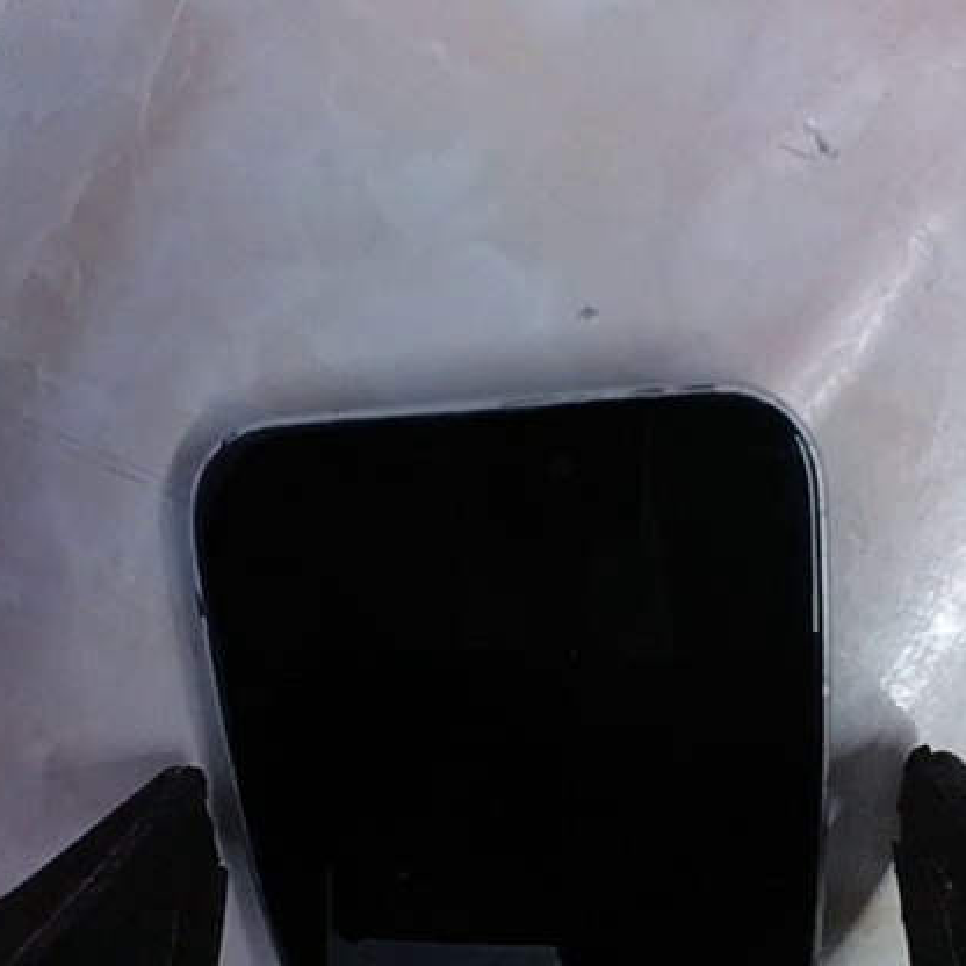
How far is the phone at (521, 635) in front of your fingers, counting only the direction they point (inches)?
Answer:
About 0.4 in.
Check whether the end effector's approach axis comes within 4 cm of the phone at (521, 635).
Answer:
yes
